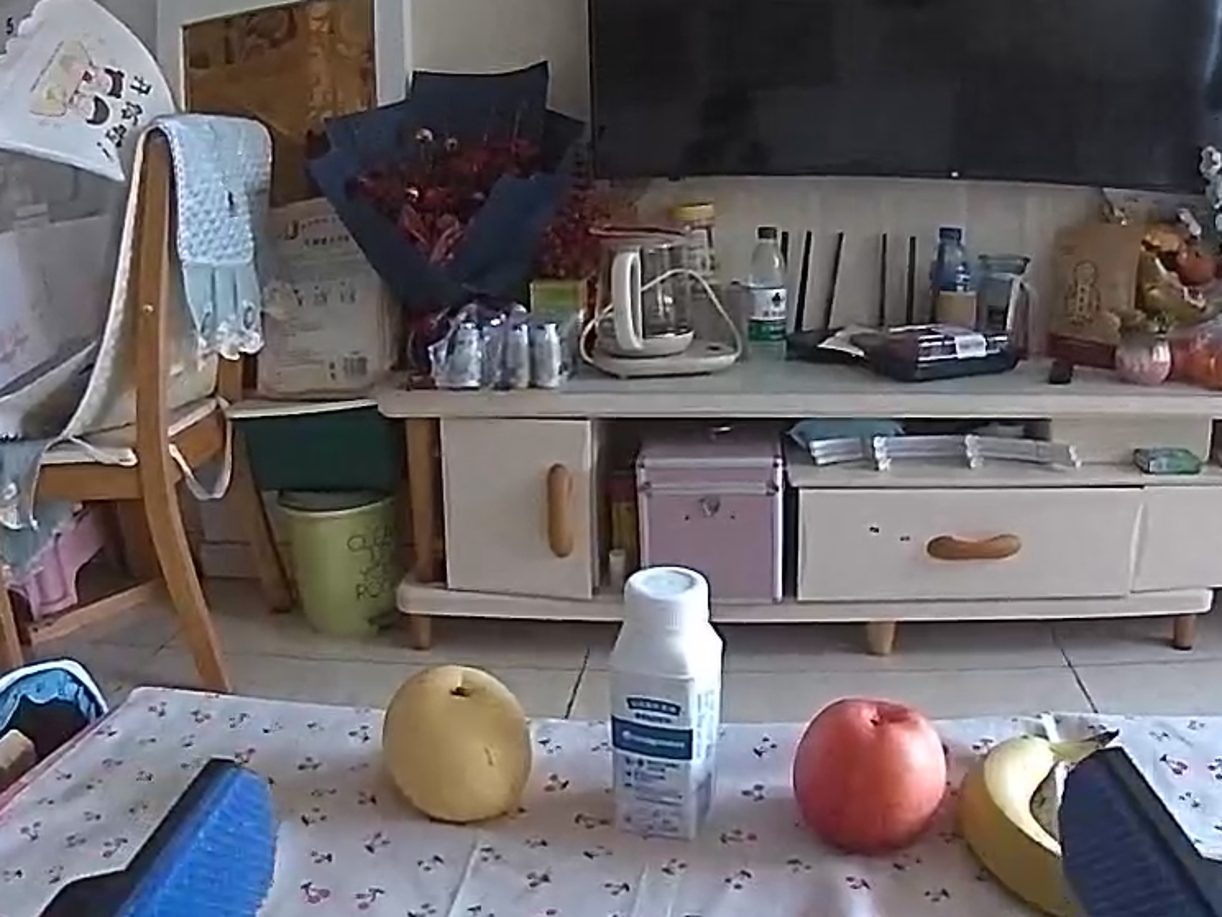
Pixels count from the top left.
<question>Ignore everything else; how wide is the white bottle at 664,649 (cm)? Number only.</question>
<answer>5.2</answer>
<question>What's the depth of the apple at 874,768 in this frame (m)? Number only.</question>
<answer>0.470</answer>
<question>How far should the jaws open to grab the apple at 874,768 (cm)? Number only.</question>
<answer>7.7</answer>
